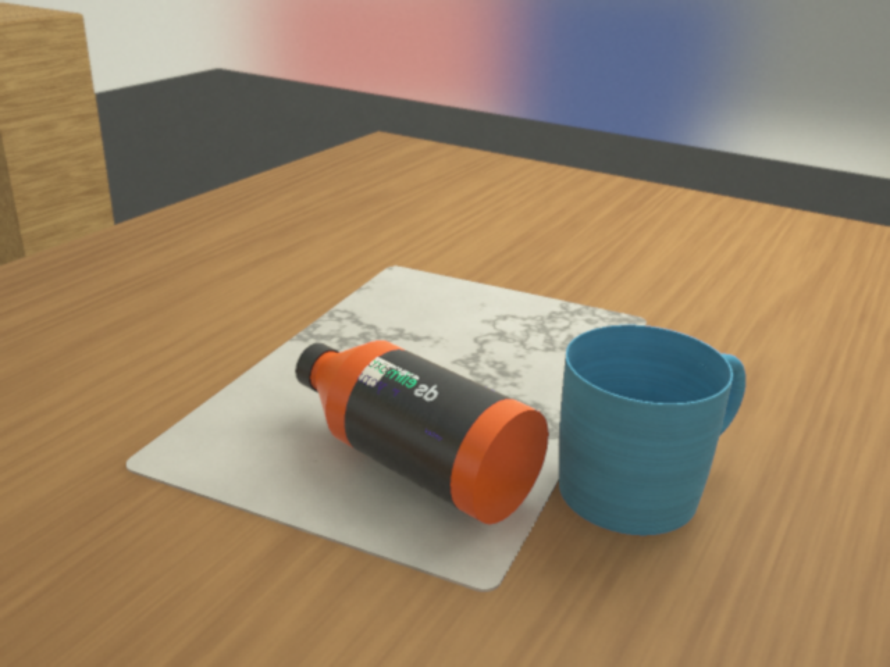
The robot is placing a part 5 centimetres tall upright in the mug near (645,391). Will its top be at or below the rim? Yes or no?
Yes
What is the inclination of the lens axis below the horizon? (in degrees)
27
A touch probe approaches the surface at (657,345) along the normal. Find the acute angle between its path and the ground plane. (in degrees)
0
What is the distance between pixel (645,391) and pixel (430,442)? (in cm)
15
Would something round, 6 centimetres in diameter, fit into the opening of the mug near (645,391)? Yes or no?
Yes
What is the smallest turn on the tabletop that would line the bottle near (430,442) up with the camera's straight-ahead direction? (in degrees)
50
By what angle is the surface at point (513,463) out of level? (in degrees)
90
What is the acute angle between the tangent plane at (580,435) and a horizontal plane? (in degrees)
89
